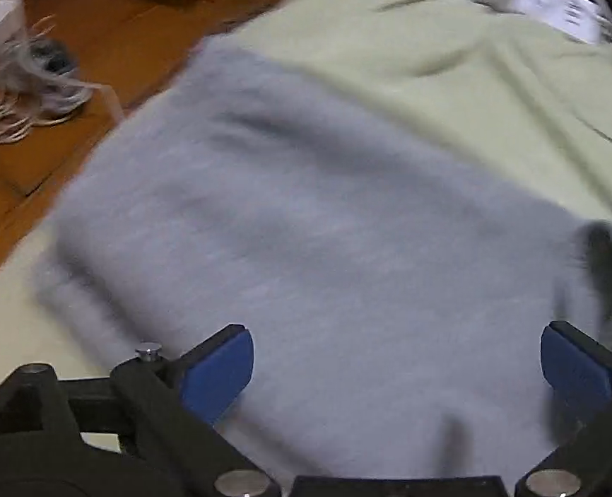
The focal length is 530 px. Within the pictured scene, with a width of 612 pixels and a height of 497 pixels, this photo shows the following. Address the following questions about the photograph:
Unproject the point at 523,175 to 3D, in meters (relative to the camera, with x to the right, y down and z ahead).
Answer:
(0.148, -0.049, 0.338)

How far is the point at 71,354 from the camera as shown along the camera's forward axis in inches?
8.50

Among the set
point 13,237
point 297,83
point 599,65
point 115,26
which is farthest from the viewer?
point 115,26

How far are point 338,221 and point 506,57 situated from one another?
0.262m

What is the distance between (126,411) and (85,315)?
125mm

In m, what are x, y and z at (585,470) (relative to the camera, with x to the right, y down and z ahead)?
(0.036, 0.031, 0.059)

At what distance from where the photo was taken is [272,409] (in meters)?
0.200

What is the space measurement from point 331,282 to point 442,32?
28.2cm

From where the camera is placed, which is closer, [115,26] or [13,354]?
[13,354]

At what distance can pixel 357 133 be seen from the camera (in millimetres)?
264

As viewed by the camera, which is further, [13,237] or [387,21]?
[13,237]

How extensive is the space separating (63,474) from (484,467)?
0.626ft

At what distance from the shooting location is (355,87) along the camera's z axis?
336 mm

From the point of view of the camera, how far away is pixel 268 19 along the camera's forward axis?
392 mm

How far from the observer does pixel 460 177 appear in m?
0.283

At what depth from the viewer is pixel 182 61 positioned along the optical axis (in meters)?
1.062

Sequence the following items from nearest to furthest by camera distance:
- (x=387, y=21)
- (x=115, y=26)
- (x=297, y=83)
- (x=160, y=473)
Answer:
(x=160, y=473) → (x=297, y=83) → (x=387, y=21) → (x=115, y=26)

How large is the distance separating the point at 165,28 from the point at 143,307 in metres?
1.083

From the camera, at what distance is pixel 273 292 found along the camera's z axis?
22.5cm

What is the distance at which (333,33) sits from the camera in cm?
38.0

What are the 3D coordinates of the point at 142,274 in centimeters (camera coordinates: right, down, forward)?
(-6.6, 1.1, 20.6)

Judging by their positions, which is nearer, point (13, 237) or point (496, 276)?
point (496, 276)

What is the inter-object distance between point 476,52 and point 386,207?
228 mm
